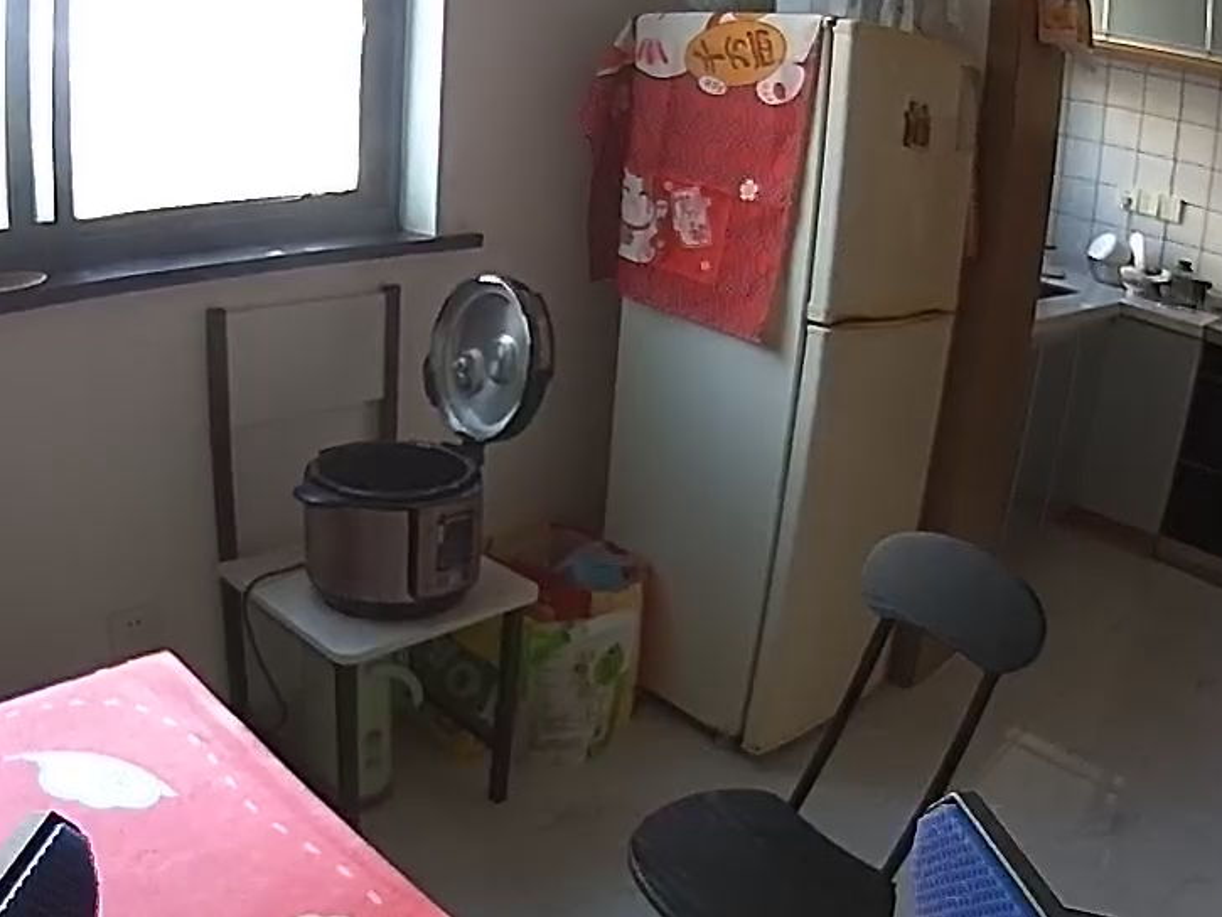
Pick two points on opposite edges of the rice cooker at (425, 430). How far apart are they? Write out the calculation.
Actual size ~ 57.1 cm
Edges: (356, 614), (484, 275)
Size in the image = sqrt((484 - 356)**2 + (614 - 275)**2) = 362 px
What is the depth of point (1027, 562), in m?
2.91
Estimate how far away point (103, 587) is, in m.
1.60
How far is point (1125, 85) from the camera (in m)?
3.01
